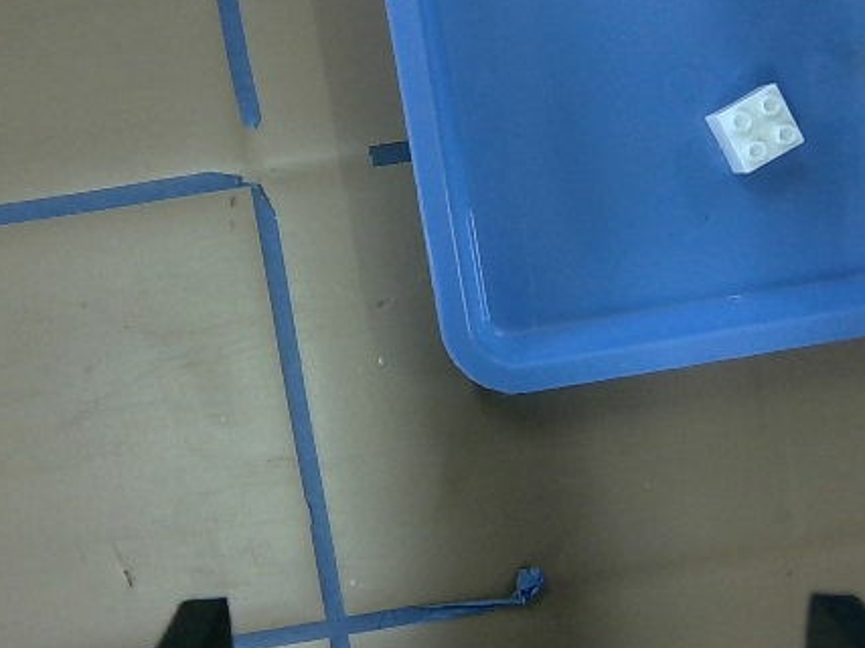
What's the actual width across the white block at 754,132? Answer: 36 mm
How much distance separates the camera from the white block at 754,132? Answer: 449 mm
